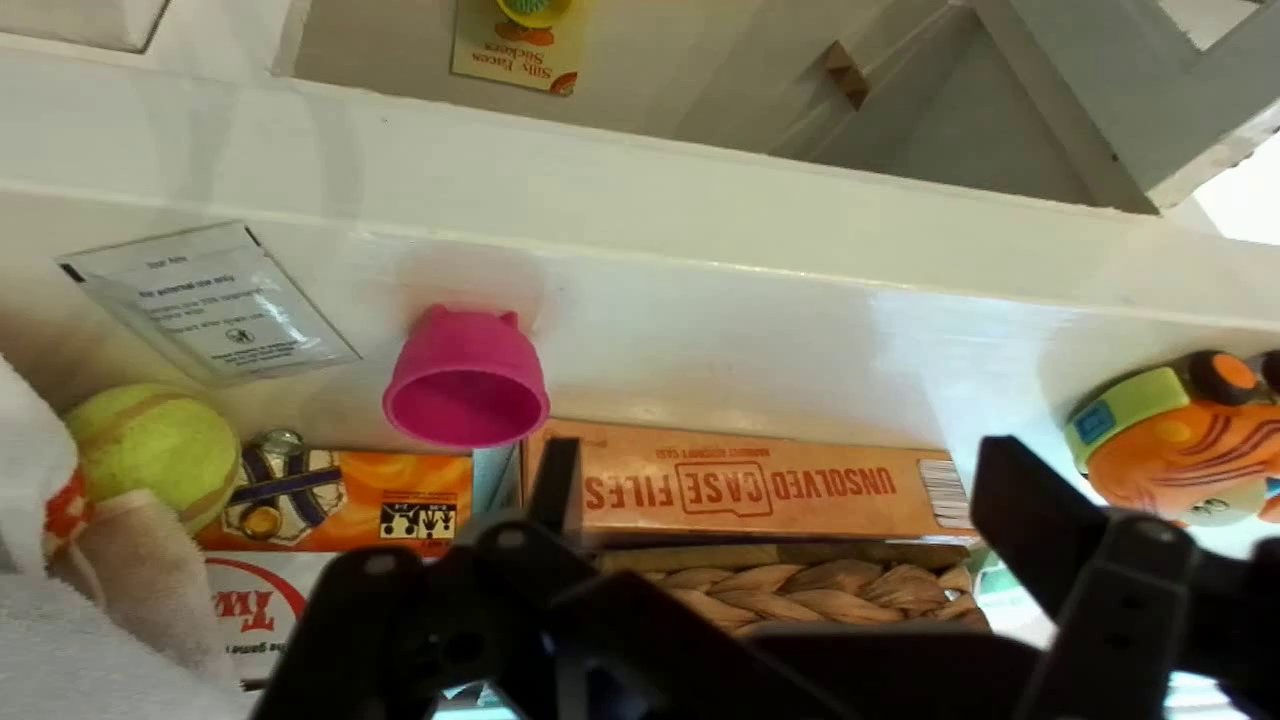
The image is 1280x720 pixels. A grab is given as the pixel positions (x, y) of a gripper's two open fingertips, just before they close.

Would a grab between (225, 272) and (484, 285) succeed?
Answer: No

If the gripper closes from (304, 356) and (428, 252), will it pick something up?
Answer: No

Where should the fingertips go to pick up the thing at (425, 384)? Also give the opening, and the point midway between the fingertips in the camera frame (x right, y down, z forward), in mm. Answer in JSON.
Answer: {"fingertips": [[359, 349], [574, 358]], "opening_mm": 81, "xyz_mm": [-68, -4, 285]}

